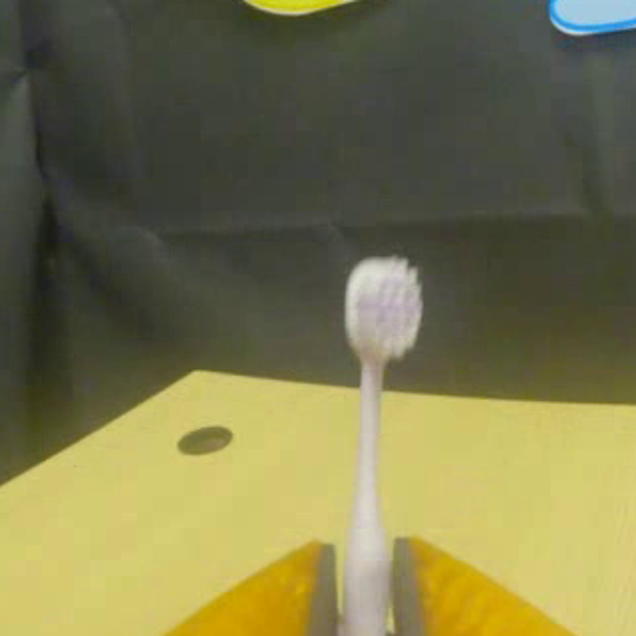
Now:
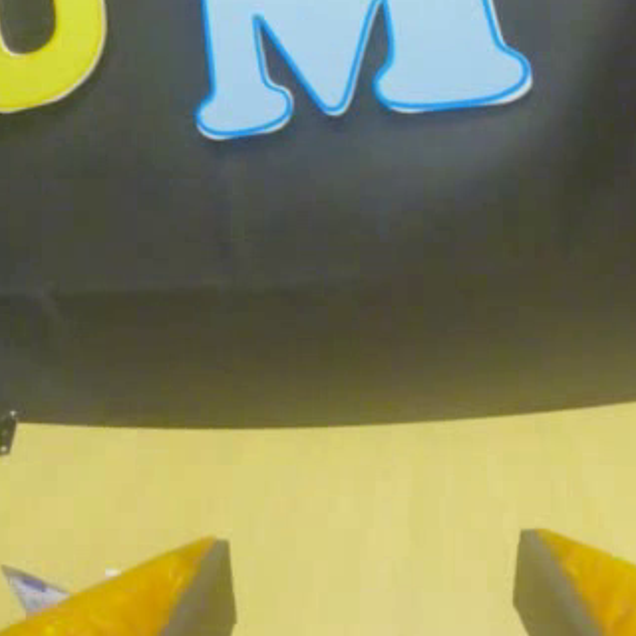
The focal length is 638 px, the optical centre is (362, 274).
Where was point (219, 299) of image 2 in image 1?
[573, 237]
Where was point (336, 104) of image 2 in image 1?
out of view
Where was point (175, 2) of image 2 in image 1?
out of view
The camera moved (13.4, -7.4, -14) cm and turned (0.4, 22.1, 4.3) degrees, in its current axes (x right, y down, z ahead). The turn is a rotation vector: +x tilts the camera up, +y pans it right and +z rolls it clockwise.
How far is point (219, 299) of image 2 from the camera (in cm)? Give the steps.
Match in image 1: (573, 237)
Lens distortion: too large to triangulate
Estimated depth ≈ 74.4 cm
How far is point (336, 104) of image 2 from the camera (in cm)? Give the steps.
Match in image 1: out of view, so can't triangulate
Estimated depth ≈ 64.1 cm
